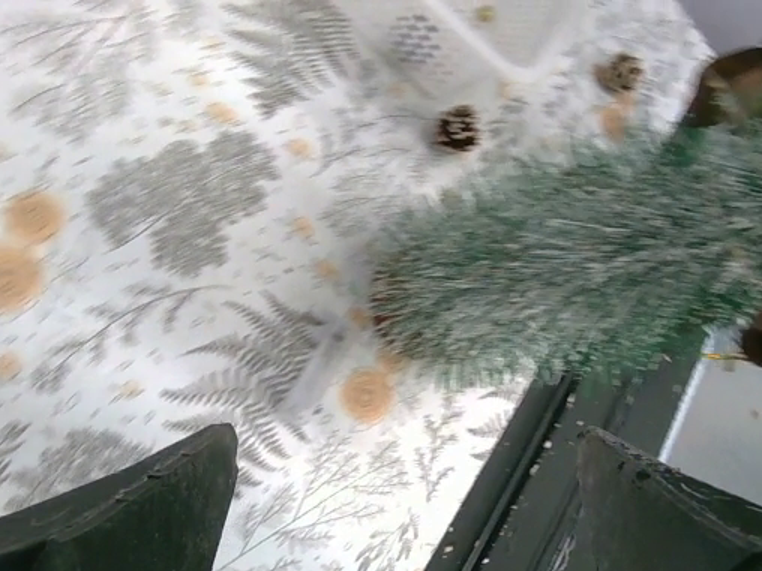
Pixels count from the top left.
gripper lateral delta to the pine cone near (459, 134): right: 4 cm
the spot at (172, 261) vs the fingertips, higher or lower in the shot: higher
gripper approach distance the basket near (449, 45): 36 cm
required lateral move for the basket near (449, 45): right
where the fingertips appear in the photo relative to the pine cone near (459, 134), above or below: below
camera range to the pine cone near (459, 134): 47 cm
